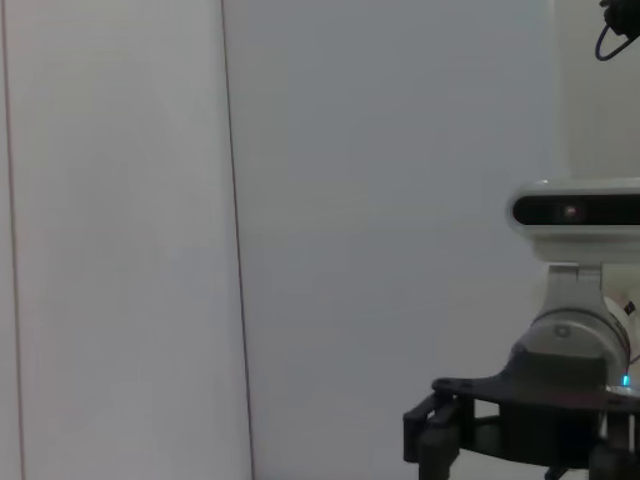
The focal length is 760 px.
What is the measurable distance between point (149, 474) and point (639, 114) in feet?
3.971

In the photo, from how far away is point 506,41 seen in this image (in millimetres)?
824

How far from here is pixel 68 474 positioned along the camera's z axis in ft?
2.039

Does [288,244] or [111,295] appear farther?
[288,244]

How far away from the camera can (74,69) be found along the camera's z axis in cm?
67.9

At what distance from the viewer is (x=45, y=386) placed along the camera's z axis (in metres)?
0.605

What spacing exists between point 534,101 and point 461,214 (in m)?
0.139

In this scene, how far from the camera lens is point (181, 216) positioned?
825mm

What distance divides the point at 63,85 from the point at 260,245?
0.329 meters

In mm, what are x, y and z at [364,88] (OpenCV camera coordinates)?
(51, -174, 873)

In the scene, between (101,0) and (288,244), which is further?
(288,244)

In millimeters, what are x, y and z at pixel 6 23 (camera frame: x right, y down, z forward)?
(-252, -175, 604)

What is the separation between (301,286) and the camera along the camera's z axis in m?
0.900

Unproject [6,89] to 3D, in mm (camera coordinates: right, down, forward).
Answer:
(-249, -120, 597)

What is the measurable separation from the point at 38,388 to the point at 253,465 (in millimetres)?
393

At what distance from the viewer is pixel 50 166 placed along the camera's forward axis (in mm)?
638

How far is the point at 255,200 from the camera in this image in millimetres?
916

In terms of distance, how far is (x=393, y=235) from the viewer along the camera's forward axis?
0.865 meters

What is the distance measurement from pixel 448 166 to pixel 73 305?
1.398ft

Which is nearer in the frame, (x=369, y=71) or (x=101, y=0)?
(x=101, y=0)

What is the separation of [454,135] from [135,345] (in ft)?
1.331
